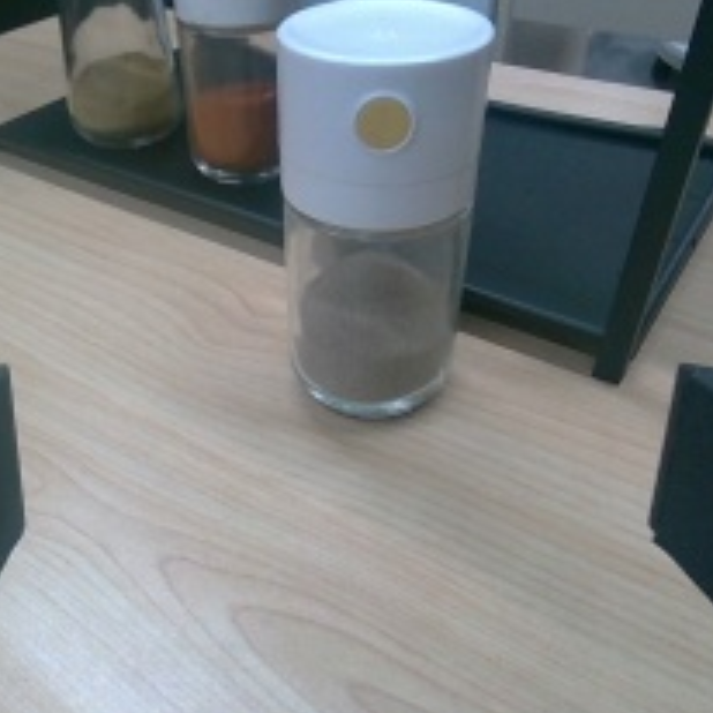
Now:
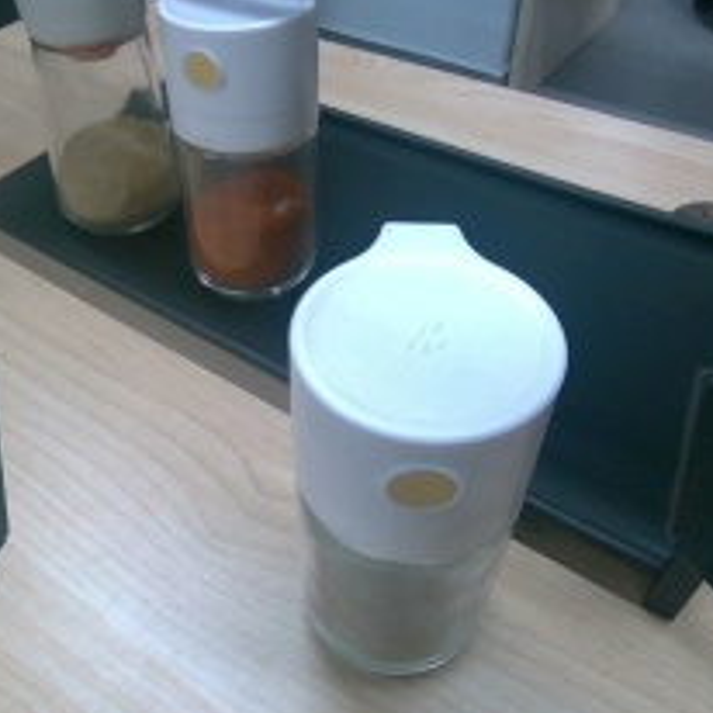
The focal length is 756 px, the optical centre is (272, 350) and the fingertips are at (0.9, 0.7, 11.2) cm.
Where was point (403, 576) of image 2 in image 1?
[374, 265]
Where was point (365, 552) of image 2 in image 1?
[339, 223]
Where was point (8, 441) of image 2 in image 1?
[25, 288]
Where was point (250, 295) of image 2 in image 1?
[242, 181]
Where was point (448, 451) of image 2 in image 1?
[403, 75]
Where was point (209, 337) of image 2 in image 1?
[206, 213]
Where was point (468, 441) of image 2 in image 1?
[419, 65]
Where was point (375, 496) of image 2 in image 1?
[347, 141]
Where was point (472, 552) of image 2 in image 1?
[434, 224]
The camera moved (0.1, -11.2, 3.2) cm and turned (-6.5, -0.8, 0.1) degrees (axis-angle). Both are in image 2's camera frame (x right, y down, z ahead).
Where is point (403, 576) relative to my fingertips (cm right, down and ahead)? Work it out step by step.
Match in image 1: (374, 265)
Lens distortion: small
Without the rotation = (374, 265) rotated by (6.5, 0.8, -0.1) degrees = (387, 176)
Parallax in y = 176 - 576 = -400 px
Pixels from centre = 176 - 350 = -174 px
Depth = (focal length * move down - pixels from centre * move ahead) / parallax = (756 * (-11.2) - (-174) * 3.2) / (-400) = (-8467.2 - (-556.8)) / (-400) = -7910.4 / (-400) = 19.8 cm
Right of the camera = (x - centre x) * depth / focal length = (403 - 272) * 19.8 / 756 = 3.4 cm
Down from the camera = (y - centre y) * depth / focal length = (576 - 350) * 19.8 / 756 = 5.9 cm
From the fingertips = (right, down, depth) - fingertips = (3.4, 5.9, 19.8) - (0.9, 0.7, 11.2) = (2.5, 5.2, 8.6) cm
Is that point where the fingertips would close? no
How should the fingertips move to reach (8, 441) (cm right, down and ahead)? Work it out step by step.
Match in image 1: (25, 288)
Lens distortion: small
Without the rotation = (25, 288) rotated by (6.5, 0.8, -0.1) degrees = (33, 201)
Parallax in y = 201 - 441 = -240 px
Pixels from centre = 201 - 350 = -149 px
Depth = (focal length * move down - pixels from centre * move ahead) / parallax = (756 * (-11.2) - (-149) * 3.2) / (-240) = (-8467.2 - (-476.8)) / (-240) = -7990.4 / (-240) = 33.3 cm
Right of the camera = (x - centre x) * depth / focal length = (8 - 272) * 33.3 / 756 = -11.6 cm
Down from the camera = (y - centre y) * depth / focal length = (441 - 350) * 33.3 / 756 = 4.0 cm
From the fingertips = (right, down, depth) - fingertips = (-11.6, 4.0, 33.3) - (0.9, 0.7, 11.2) = (-12.5, 3.3, 22.1) cm
Is that point where the fingertips would close? no
